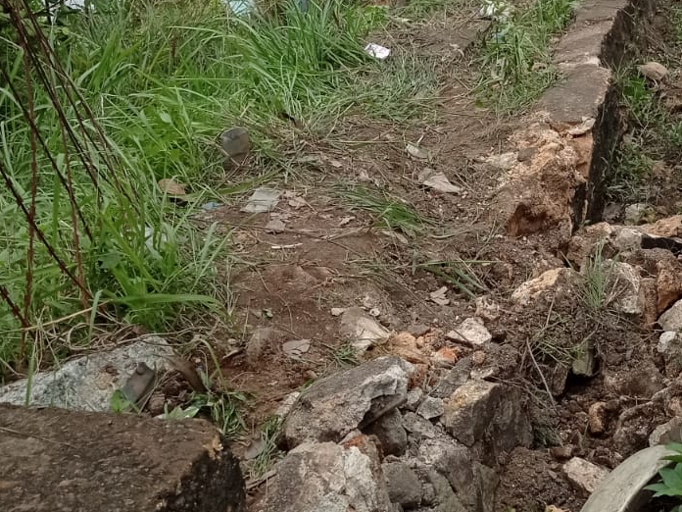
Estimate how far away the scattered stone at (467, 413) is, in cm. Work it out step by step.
Opposite edges: (482, 380), (459, 442)
Physical size ~ 14.5 cm
Size in the image = sqrt((482 - 459)**2 + (442 - 380)**2) = 66 px
Focal length ~ 1040 px
Distance from the camera = focal length * physical size / size in the image = 1040 * 14.5 / 66 = 228.5 cm
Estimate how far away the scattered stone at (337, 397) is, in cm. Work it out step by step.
Opposite edges: (282, 428), (408, 378)
Physical size ~ 27.2 cm
Size in the image = sqrt((408 - 282)**2 + (428 - 378)**2) = 136 px
Distance from the camera = focal length * physical size / size in the image = 1040 * 27.2 / 136 = 208.0 cm
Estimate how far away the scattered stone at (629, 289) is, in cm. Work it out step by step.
Opposite edges: (627, 263), (629, 315)
Physical size ~ 14.4 cm
Size in the image = sqrt((629 - 627)**2 + (315 - 263)**2) = 52 px
Distance from the camera = focal length * physical size / size in the image = 1040 * 14.4 / 52 = 288.0 cm
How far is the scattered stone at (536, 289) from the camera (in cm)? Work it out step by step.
Opposite edges: (512, 303), (569, 270)
Physical size ~ 17.5 cm
Size in the image = sqrt((569 - 512)**2 + (303 - 270)**2) = 66 px
Distance from the camera = focal length * physical size / size in the image = 1040 * 17.5 / 66 = 275.8 cm
